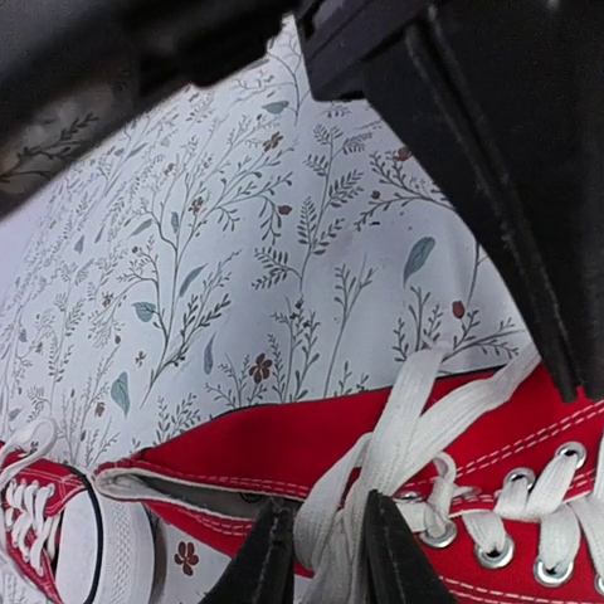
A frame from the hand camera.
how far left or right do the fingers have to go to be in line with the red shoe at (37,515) 16.0 cm left
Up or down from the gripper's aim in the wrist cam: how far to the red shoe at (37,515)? 9.7 cm down
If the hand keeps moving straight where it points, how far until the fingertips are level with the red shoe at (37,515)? 4.4 cm
